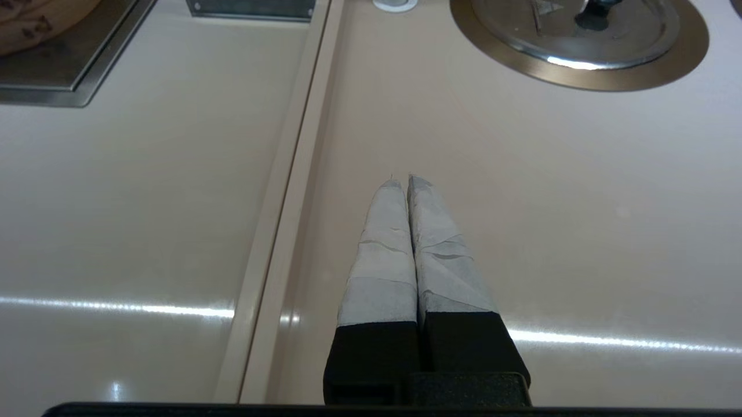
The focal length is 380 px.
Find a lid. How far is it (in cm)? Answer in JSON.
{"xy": [581, 33], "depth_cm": 44.0}
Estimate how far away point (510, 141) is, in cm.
36.7
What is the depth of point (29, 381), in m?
0.262
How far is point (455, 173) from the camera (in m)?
0.348
